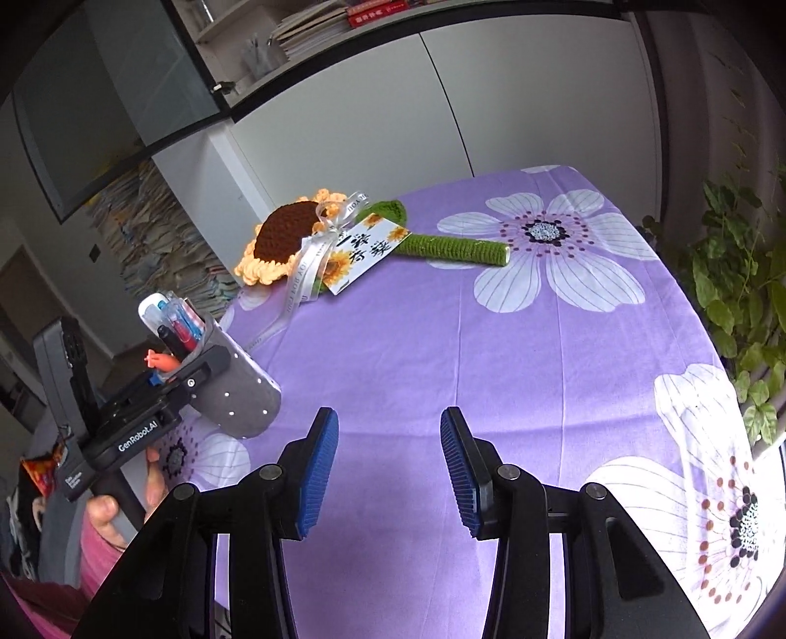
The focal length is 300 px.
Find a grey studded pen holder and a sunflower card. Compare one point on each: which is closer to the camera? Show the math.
Grey studded pen holder: at (241, 400), depth ≈ 22.0 cm
Sunflower card: at (372, 238), depth ≈ 34.4 cm
Depths: 22.0 < 34.4
Answer: grey studded pen holder
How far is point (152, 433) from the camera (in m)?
0.133
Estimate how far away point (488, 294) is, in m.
0.255
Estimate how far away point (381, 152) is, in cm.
61.3
